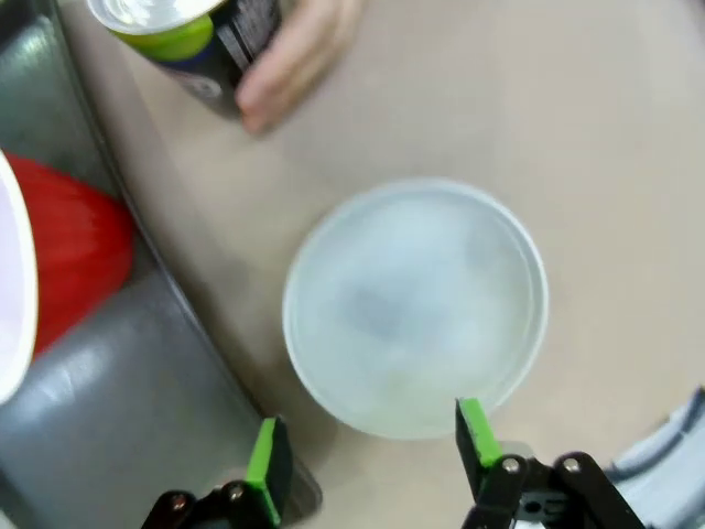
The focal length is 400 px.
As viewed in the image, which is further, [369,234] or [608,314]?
[608,314]

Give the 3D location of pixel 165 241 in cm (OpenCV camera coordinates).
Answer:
(-8.5, -1.5, 17.9)

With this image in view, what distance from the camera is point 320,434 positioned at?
0.703ft

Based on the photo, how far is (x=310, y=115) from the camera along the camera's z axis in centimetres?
17.8

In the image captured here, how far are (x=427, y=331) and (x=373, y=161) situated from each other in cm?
9.0

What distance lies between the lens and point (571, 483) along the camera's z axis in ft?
0.288

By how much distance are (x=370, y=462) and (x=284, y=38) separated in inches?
9.08

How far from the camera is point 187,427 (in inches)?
7.73

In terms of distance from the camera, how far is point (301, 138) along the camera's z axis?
0.180m

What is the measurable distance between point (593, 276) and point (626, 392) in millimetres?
121

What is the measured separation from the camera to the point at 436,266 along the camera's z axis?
7.74 inches

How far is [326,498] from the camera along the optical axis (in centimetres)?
22.6

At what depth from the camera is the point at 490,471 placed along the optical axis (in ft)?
0.323

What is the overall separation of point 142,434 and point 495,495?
18.9cm

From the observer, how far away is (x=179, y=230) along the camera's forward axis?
179 millimetres

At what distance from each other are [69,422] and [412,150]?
245 millimetres

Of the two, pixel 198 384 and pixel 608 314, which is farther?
pixel 608 314

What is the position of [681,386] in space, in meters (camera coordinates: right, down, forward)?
(0.329, 0.110, 0.278)

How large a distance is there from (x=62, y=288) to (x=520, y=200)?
0.733ft

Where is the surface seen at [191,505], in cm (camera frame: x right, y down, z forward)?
(-4.1, 6.3, 9.0)
